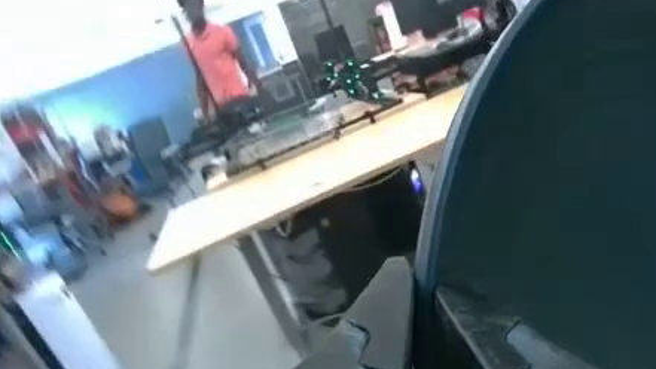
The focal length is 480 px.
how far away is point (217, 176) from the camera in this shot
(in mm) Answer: 2564 millimetres
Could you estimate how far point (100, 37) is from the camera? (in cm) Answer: 482.6 centimetres
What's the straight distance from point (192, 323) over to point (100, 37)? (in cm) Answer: 315.6 centimetres
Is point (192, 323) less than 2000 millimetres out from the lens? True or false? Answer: false
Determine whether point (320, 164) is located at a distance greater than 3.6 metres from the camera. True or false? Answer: false
